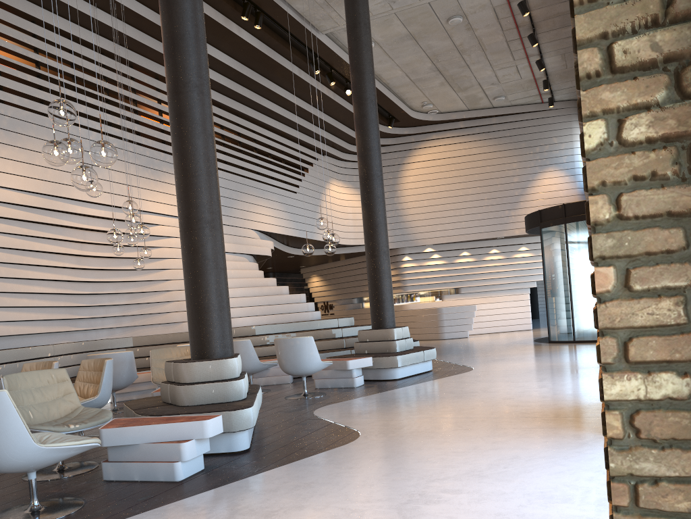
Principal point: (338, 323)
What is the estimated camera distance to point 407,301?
1816 centimetres

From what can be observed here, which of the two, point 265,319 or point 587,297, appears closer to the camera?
point 265,319

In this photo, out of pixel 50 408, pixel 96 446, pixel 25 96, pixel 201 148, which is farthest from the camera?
pixel 25 96

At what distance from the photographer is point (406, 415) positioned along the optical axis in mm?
5559

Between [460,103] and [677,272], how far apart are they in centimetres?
1533

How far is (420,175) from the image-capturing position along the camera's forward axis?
54.9 ft

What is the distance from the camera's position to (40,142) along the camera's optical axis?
775cm

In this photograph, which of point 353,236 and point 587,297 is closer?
point 587,297

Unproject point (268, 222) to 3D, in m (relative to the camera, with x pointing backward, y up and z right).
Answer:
(-12.92, 2.20, -1.51)

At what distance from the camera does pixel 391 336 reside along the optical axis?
29.0 feet

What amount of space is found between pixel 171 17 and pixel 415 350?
555 cm

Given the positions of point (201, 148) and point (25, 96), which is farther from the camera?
point (25, 96)

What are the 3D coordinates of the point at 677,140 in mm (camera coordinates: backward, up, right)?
(-1388, 426, 790)

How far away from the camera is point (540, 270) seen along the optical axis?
17615mm

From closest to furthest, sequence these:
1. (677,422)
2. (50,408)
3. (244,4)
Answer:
(677,422)
(50,408)
(244,4)

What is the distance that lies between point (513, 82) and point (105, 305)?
35.0 ft

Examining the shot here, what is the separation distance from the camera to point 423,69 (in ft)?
42.6

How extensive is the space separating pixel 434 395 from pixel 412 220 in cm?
1092

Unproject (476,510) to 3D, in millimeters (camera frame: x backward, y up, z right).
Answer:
(-2872, -899, 664)

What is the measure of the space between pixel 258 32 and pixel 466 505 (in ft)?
31.6

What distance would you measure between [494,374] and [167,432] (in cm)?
522

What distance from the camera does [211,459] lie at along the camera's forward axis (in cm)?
446

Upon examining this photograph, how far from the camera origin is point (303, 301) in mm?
11479
